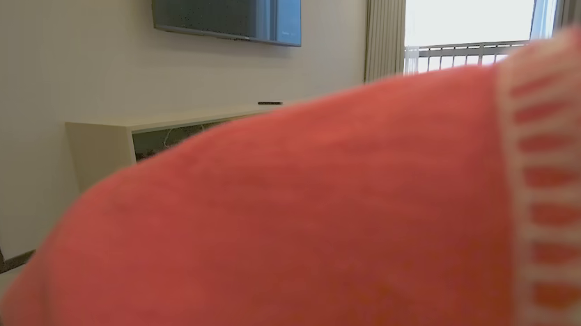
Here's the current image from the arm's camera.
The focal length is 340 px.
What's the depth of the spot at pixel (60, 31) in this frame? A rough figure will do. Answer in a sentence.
The estimated depth of the spot at pixel (60, 31) from the camera is 1.2 m.
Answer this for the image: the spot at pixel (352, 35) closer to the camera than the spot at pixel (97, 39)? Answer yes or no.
No.
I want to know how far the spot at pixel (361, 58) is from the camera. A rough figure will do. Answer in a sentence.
The distance between the lens and the spot at pixel (361, 58) is 3.5 m.
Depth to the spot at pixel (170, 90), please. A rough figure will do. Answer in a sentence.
In camera coordinates, the spot at pixel (170, 90) has a depth of 1.6 m.
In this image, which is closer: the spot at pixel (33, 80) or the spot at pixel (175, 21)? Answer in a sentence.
In the depth comparison of the spot at pixel (33, 80) and the spot at pixel (175, 21), the closer one is the spot at pixel (33, 80).
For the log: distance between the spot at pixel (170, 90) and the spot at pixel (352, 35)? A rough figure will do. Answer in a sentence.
The spot at pixel (170, 90) and the spot at pixel (352, 35) sit about 2.1 m from each other.
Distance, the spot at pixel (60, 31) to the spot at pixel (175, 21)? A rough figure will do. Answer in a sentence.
The distance from the spot at pixel (60, 31) to the spot at pixel (175, 21) is 0.4 m.
